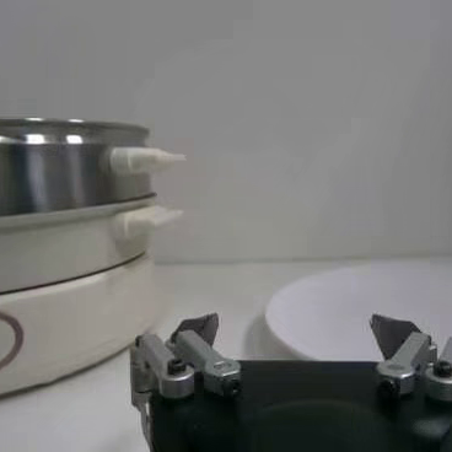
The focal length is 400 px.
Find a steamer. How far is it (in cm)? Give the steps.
Location: (3, 265)
Endpoints: (31, 118), (31, 386)
Size in the image = 386 - 118 = 268 px
Real size ≈ 21.4 cm
Distance = focal length × real size / size in the image = 400 × 21.4 / 268 = 31.9 cm
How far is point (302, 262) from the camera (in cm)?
69.1
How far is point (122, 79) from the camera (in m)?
0.633
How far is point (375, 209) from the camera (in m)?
0.683
